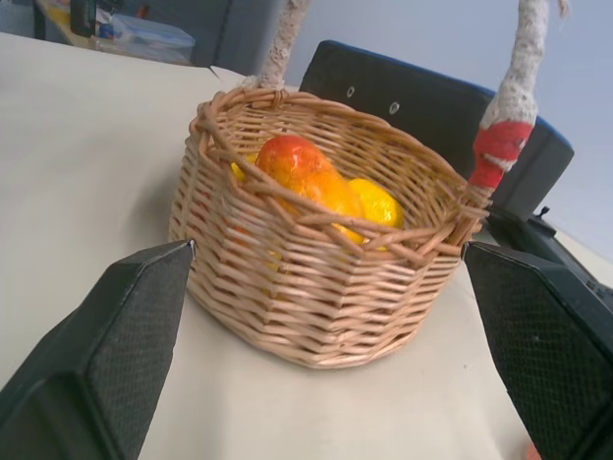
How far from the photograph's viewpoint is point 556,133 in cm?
42.8

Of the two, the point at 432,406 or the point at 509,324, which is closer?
the point at 509,324

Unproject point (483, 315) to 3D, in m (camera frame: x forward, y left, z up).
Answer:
(0.092, -0.042, -0.020)

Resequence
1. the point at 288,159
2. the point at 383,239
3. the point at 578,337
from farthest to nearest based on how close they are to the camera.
1. the point at 288,159
2. the point at 383,239
3. the point at 578,337

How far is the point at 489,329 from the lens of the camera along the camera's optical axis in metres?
0.088

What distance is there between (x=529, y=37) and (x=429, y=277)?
0.408 ft

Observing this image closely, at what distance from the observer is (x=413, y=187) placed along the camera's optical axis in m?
0.337

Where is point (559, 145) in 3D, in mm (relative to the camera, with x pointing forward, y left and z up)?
(452, -295, 98)

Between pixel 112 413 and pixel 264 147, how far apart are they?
0.213 metres

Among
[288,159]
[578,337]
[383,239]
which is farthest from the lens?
[288,159]

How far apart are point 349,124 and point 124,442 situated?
1.041 ft

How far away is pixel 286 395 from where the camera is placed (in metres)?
0.203

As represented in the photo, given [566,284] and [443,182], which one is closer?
[566,284]

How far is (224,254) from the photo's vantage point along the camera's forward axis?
0.652ft

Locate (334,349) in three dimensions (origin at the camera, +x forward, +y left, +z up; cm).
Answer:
(21.0, -1.5, -6.5)

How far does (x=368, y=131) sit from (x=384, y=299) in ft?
0.619

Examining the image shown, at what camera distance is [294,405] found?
0.654 feet

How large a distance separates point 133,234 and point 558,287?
259 millimetres

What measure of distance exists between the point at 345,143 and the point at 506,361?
0.971 feet

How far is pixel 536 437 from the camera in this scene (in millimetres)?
70

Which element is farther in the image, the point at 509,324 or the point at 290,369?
the point at 290,369

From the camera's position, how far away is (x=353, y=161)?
36.8 cm

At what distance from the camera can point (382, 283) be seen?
0.625 ft
